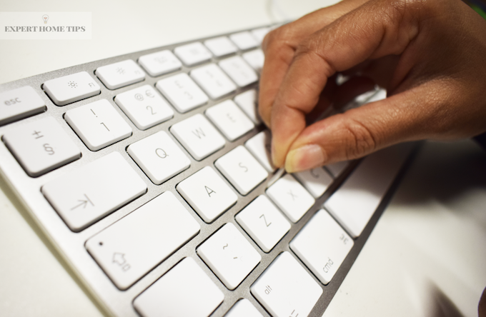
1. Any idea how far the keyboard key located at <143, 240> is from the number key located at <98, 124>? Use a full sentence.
From the keyboard key located at <143, 240> to the number key located at <98, 124> it is 1.4 inches.
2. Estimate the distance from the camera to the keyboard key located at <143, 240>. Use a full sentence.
The keyboard key located at <143, 240> appears at a camera distance of 3.0 inches.
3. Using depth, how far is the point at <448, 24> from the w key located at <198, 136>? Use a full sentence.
A string stretched from the point at <448, 24> to the w key located at <198, 136> would measure 3.8 inches.
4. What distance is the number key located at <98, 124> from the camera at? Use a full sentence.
The estimated depth of the number key located at <98, 124> from the camera is 3.3 inches.
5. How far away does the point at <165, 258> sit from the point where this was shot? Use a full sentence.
The depth of the point at <165, 258> is 3.1 inches.
